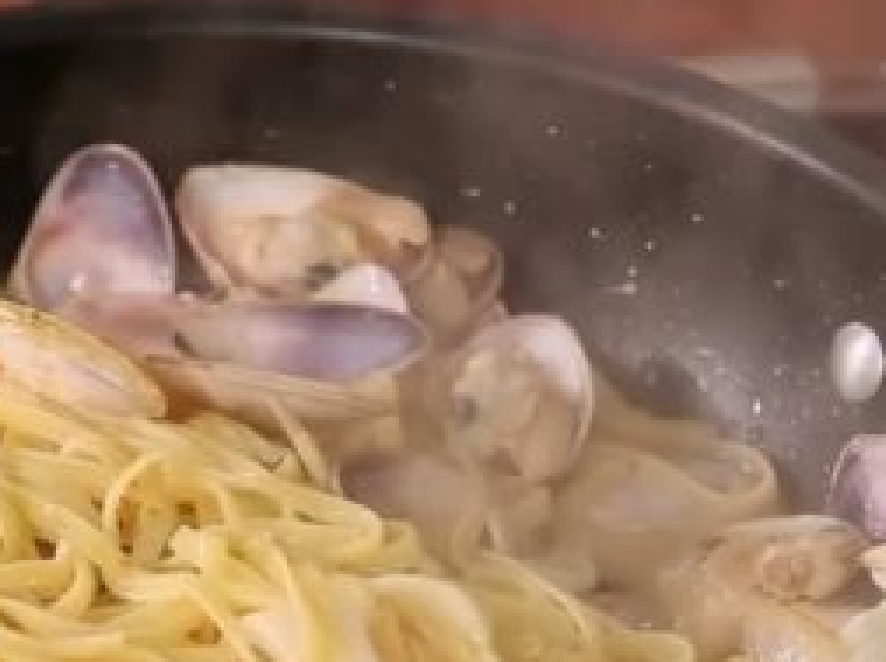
What's your best estimate of how long the clam at (x=288, y=359) is, in m? No need to be exact. Roughly 0.05m
please estimate depth for the open clam shell at (x=292, y=225)
I need it in m. No need to be exact. Roughly 0.85m
At what distance from the camera does the clam at (x=288, y=359) appear, in m? No need to be exact. Roughly 0.82m
